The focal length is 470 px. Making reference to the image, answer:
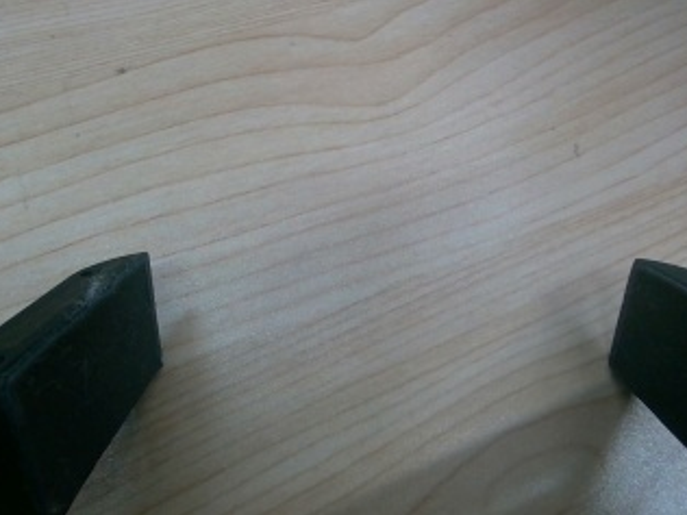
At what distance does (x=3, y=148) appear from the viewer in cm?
11.9

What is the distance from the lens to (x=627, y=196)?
11.6 cm

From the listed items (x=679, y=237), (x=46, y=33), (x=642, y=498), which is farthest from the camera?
(x=46, y=33)

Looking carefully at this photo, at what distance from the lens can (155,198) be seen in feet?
0.371

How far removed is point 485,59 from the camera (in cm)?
13.4

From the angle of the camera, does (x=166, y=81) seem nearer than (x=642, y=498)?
No

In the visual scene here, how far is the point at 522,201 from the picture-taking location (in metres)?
0.115

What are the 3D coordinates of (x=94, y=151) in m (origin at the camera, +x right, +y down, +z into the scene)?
(-0.063, -0.027, 0.119)

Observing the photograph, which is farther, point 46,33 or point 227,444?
point 46,33

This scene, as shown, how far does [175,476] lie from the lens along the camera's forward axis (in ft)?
0.289

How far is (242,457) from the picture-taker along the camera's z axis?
0.090 meters

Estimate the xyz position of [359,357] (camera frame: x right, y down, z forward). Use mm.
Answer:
(3, 21, 98)

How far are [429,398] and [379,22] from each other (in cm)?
10.8

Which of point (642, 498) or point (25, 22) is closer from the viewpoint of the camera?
point (642, 498)

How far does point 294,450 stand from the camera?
90 mm

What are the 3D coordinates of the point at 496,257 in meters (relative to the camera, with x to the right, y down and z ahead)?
(0.035, 0.000, 0.108)

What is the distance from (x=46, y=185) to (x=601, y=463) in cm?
13.7

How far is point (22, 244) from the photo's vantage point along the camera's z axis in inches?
4.23

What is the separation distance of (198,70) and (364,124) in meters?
0.049

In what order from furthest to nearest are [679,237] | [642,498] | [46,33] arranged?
[46,33] > [679,237] > [642,498]

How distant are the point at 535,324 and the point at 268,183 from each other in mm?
69

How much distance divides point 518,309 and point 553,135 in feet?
0.165

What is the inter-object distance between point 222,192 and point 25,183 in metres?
0.049
